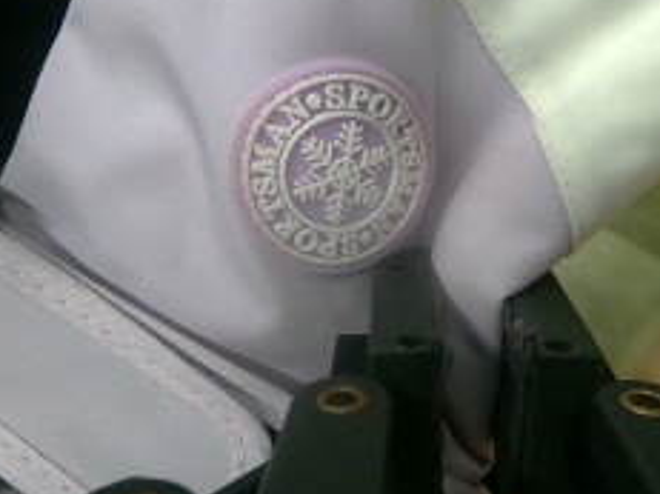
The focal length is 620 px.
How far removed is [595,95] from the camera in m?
0.08

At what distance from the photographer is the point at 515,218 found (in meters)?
0.09

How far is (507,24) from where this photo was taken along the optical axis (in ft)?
0.28

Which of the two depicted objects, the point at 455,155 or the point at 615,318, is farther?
the point at 615,318

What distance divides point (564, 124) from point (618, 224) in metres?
0.21

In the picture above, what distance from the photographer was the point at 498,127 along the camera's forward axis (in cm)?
8.8

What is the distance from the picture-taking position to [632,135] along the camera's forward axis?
0.271 ft

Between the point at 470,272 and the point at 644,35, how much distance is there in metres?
0.04

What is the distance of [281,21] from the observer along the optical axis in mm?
86

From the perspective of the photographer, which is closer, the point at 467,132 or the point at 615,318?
the point at 467,132

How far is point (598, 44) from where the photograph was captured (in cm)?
8.3

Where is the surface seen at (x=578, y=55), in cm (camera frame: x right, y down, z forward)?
(3.4, -2.6, 8.4)

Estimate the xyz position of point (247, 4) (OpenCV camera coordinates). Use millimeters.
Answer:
(-11, -32, 86)

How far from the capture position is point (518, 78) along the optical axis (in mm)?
86

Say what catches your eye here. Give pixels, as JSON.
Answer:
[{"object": "round snowflake badge", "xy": [330, 167]}, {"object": "cuff", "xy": [464, 375]}]
